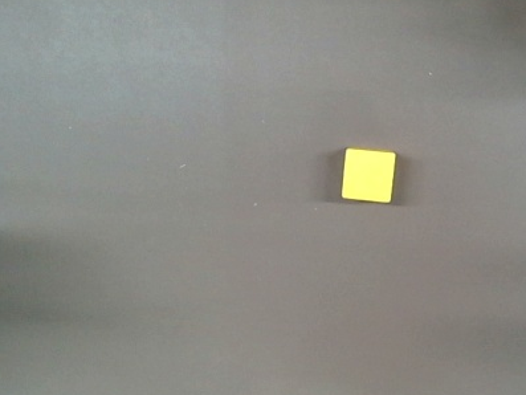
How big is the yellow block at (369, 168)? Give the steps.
Actual size ≈ 5.1 cm
Opposite edges: (366, 201), (371, 149)
Size in pixels = √((371 - 366)² + (201 - 149)²) = 52 px
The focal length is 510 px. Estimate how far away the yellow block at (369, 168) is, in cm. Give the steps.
Depth = focal length × actual size / size in pixels = 510 × 5.1 / 52 = 50.0 cm
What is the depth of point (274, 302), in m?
0.596
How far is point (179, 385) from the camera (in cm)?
62.6
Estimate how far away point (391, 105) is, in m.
0.542
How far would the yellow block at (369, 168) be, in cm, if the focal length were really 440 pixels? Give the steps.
Depth = focal length × actual size / size in pixels = 440 × 5.1 / 52 = 43.2 cm
